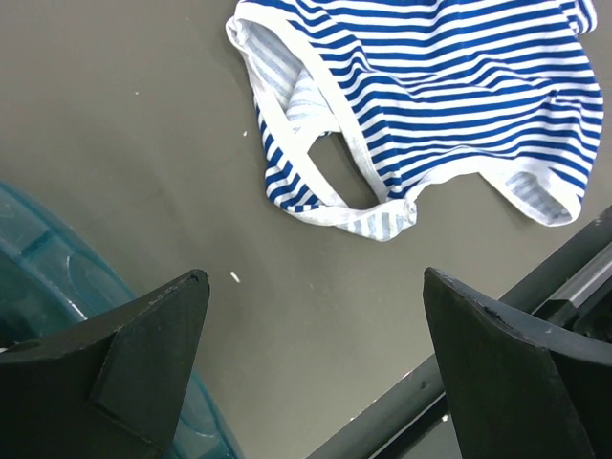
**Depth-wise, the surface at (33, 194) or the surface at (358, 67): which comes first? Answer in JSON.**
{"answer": "surface at (33, 194)"}

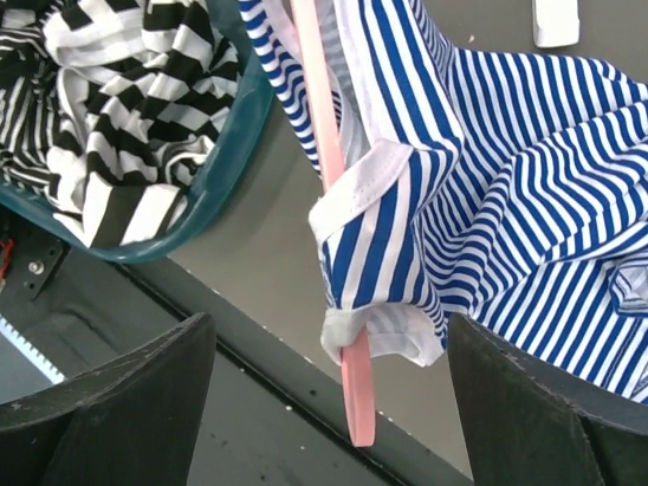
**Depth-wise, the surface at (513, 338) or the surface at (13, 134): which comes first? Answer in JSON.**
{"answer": "surface at (513, 338)"}

